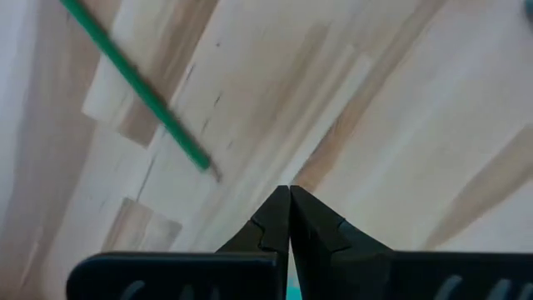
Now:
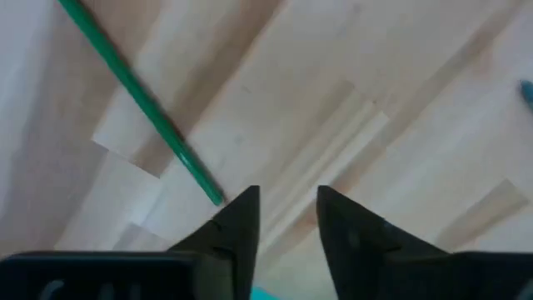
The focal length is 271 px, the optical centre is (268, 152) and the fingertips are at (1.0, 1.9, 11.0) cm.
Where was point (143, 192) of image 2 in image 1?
[134, 164]
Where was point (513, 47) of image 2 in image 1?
out of view
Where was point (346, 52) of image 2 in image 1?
out of view
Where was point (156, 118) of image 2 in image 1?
[137, 83]
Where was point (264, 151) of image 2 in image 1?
[247, 106]
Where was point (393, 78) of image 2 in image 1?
[371, 15]
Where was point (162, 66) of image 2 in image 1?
[137, 31]
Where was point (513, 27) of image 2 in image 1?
out of view
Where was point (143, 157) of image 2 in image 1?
[130, 127]
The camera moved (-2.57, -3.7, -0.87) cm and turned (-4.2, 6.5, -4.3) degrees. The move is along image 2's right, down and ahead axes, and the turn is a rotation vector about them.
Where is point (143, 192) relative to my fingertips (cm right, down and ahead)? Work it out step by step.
In image 1: (134, 164)
Lens distortion: small
Corrected for the turn = (134, 164) rotated by (4.2, -6.5, 4.3) degrees = (93, 132)
Parallax in y = 132 - 192 = -60 px
Pixels from centre = 132 - 152 = -20 px
Depth = (focal length × move down - pixels from centre × move ahead) / parallax = (271 × (-3.7) - (-20) × (-0.87)) / (-60) = (-1002.7 - 17.4) / (-60) = -1020.1 / (-60) = 17.0 cm
Right of the camera = (x - centre x) × depth / focal length = (143 - 268) × 17.0 / 271 = -7.8 cm
Down from the camera = (y - centre y) × depth / focal length = (192 - 152) × 17.0 / 271 = 2.5 cm
Offset = (right, down, depth) - fingertips = (-7.8, 2.5, 17.0) - (1.0, 1.9, 11.0) = (-8.8, 0.6, 6.0) cm
Would closing now pinch that exact spot? no
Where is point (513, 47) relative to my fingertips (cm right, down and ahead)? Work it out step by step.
In image 1: out of view, so can't triangulate
Depth ≈ 14.3 cm
Right of the camera ≈ 13.1 cm
Down from the camera ≈ -5.6 cm
Offset = (right, down, depth) - fingertips = (13.1, -5.6, 14.3) - (1.0, 1.9, 11.0) = (12.1, -7.5, 3.3) cm
Would closing now pinch that exact spot? no
